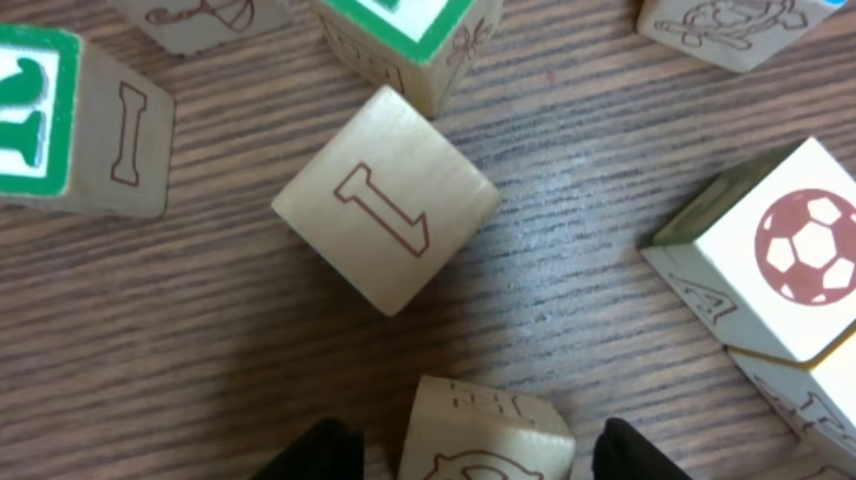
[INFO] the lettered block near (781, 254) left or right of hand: right
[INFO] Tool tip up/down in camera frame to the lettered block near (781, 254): up
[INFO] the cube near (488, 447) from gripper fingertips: 1.6 cm
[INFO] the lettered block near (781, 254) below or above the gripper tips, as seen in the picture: above
